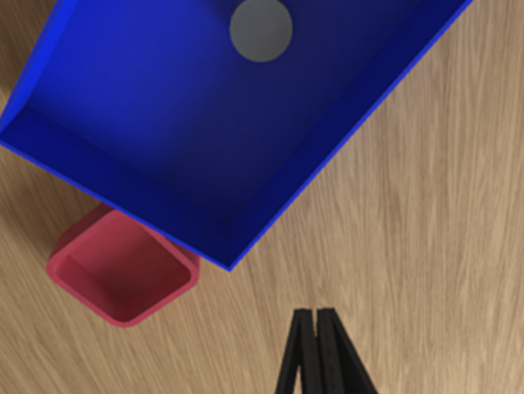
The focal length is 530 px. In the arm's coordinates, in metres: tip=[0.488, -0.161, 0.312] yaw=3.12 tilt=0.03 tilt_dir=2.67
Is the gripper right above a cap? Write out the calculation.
Cap: pixel (260, 26)
Spot straight below the gripper: (265, 28)
Offset right in the image ≈ -0.003 m
Offset up in the image ≈ 0.002 m
Image right, in the arm's axes = (cos(yaw), sin(yaw)) = (cos(3.12), sin(3.12)) = (-1.000, 0.022)
Image up, in the arm's axes = (-sin(yaw), cos(yaw)) = (-0.022, -1.000)
Move = offset right · image right + offset up · image up = -0.003 · (-1.000, 0.022) + 0.002 · (-0.022, -1.000) = (0.003, -0.002) m
Target = tip + move = (0.488, -0.161) + (0.003, -0.002) = (0.491, -0.163) m
Distance to move = √(0.003² + (-0.002)²) = 0.004 m
Lined up (within 0.02 m)? 0.004 < 0.02, so yes
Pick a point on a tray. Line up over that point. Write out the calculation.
Tray: pixel (121, 266)
Spot straight below the gripper: (265, 28)
Offset right in the image ≈ -0.139 m
Offset up in the image ≈ -0.211 m
Image right, in the arm's axes = (cos(yaw), sin(yaw)) = (cos(3.12), sin(3.12)) = (-1.000, 0.022)
Image up, in the arm's axes = (-sin(yaw), cos(yaw)) = (-0.022, -1.000)
Move = offset right · image right + offset up · image up = -0.139 · (-1.000, 0.022) + (-0.211) · (-0.022, -1.000) = (0.144, 0.208) m
Target = tip + move = (0.488, -0.161) + (0.144, 0.208) = (0.632, 0.047) m
Distance to move = √(0.144² + 0.208²) = 0.253 m
Already lined up (within 0.02 m)? 0.253 ≥ 0.02, so no
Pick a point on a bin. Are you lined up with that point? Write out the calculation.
Bin: pixel (208, 111)
Spot straight below the gripper: (265, 28)
Offset right in the image ≈ -0.045 m
Offset up in the image ≈ -0.064 m
Image right, in the arm's axes = (cos(yaw), sin(yaw)) = (cos(3.12), sin(3.12)) = (-1.000, 0.022)
Image up, in the arm's axes = (-sin(yaw), cos(yaw)) = (-0.022, -1.000)
Move = offset right · image right + offset up · image up = -0.045 · (-1.000, 0.022) + (-0.064) · (-0.022, -1.000) = (0.046, 0.063) m
Target = tip + move = (0.488, -0.161) + (0.046, 0.063) = (0.534, -0.098) m
Distance to move = √(0.046² + 0.063²) = 0.078 m
Lined up (within 0.02 m)? 0.078 ≥ 0.02, so no
